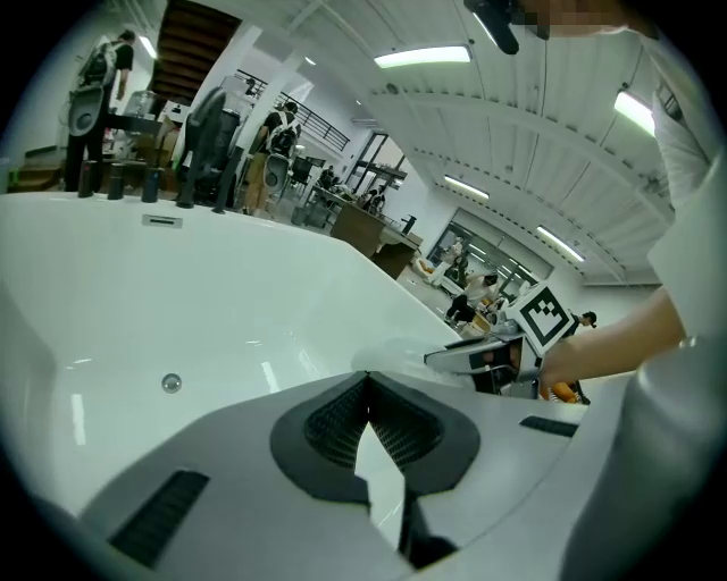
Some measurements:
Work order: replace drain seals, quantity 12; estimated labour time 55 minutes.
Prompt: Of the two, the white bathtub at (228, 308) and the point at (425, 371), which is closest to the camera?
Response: point at (425, 371)

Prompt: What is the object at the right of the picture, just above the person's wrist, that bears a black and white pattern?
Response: A square fiducial marker

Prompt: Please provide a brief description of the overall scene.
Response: The photo is a wide-angle view of a large indoor workspace with a white, arched ceiling and strip lighting. A glossy white tub lies in the foreground beneath a gripper, and a person's arm reaches in from the right. Several other people are standing or working in the background, some of them wearing backpacks.

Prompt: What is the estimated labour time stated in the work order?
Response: The estimated labour time is 55 minutes.

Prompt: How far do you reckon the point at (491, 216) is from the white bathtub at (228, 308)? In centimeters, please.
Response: 623.3

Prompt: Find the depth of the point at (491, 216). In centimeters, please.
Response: 433.4

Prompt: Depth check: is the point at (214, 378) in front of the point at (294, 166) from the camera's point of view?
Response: yes

